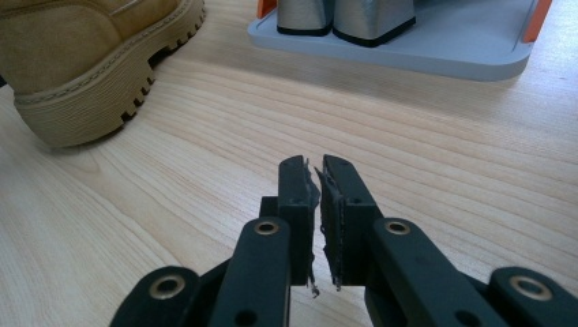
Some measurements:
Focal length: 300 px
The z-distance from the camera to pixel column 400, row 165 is 6.6in.
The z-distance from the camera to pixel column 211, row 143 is 8.5in.
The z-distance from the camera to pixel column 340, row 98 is 8.5in.
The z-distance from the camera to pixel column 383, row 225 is 2.8in.
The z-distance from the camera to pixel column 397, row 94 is 8.1in.
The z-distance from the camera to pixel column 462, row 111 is 7.2in.
